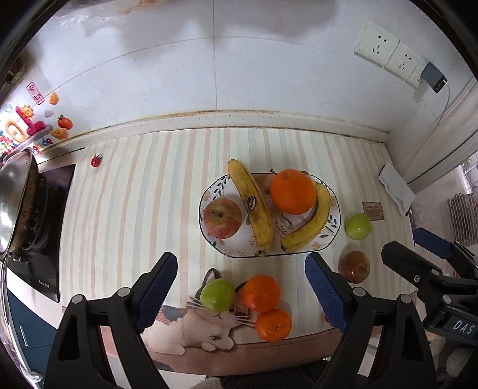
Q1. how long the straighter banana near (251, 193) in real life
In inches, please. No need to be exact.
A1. 6

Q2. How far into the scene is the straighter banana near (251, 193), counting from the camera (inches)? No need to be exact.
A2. 12

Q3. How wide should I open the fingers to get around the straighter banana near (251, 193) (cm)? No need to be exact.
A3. 4

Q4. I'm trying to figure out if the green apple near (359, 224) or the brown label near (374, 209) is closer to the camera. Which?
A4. green apple

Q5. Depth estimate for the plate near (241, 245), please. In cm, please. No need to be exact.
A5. 32

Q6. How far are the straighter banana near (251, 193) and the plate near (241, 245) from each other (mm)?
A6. 93

